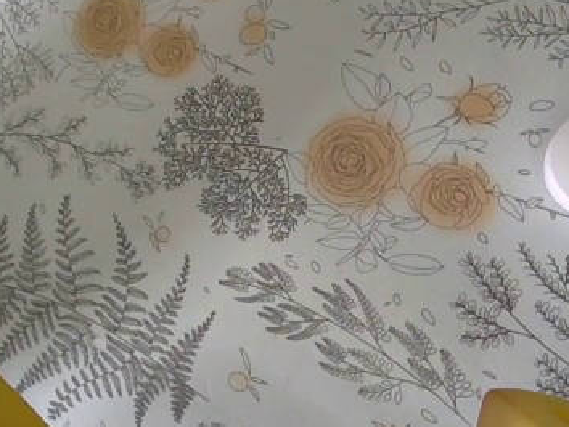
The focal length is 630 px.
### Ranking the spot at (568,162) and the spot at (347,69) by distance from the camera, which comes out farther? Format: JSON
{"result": "spot at (347,69)"}

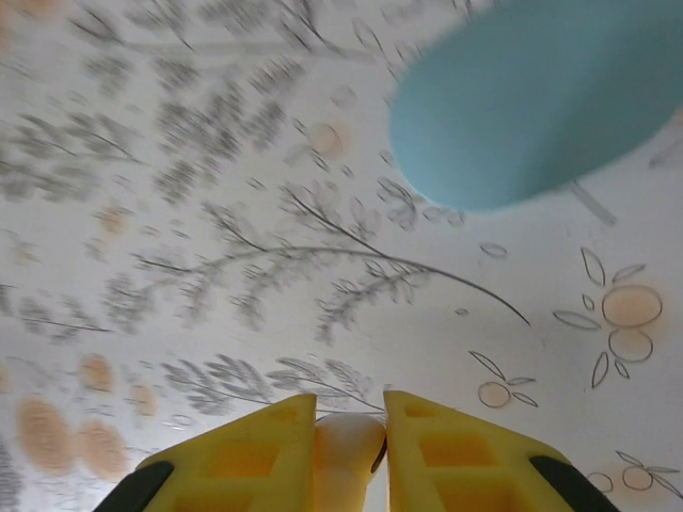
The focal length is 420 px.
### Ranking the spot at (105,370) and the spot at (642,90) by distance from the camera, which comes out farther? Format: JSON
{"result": "spot at (105,370)"}

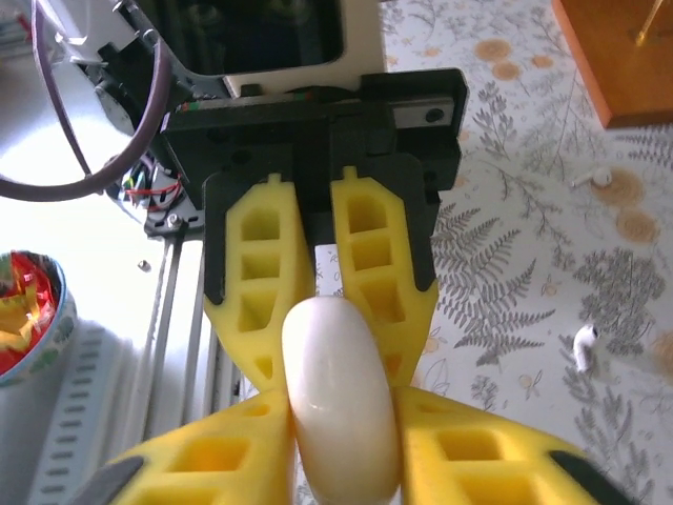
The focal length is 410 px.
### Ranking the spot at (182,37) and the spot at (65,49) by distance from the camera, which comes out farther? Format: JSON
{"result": "spot at (65,49)"}

